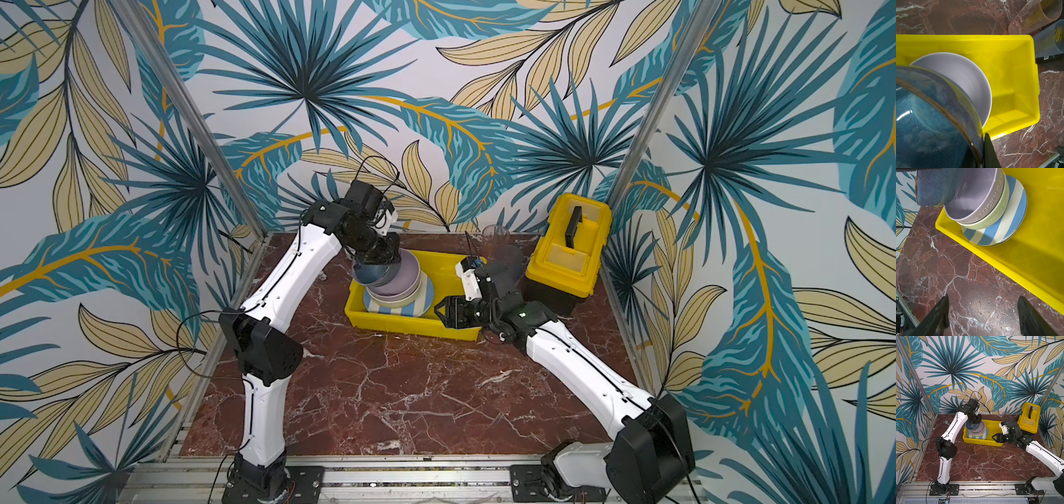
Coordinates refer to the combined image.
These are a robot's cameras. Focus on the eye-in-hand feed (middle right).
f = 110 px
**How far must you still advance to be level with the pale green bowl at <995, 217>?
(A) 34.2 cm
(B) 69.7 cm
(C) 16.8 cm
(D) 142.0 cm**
(C) 16.8 cm

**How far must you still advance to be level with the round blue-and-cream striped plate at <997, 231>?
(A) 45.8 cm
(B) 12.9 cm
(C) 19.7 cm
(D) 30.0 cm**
(C) 19.7 cm

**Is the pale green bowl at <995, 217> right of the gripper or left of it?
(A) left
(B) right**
(B) right

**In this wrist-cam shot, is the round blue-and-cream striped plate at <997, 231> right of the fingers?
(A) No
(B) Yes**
(B) Yes

